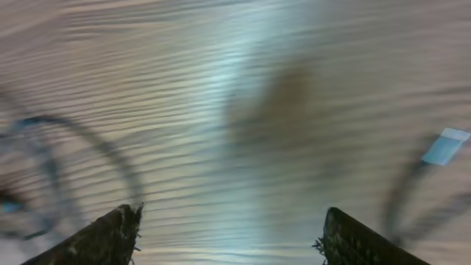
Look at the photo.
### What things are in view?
In view are dark gripper tips, blurry dark cables or cords, a small light blue piece, and a shiny surface with streaks.

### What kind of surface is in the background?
A shiny, greyish-brown, streaked surface

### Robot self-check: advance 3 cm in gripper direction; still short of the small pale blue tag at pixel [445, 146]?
Yes.

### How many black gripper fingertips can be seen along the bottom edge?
Two black gripper fingertips can be seen.

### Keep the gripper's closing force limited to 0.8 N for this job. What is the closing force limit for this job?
0.8 N

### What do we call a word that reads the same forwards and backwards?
A word that reads the same in both directions is called a palindrome.

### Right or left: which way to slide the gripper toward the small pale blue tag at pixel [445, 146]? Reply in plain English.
In the photo, the small pale blue tag at pixel [445, 146] is found to the right of the gripper.

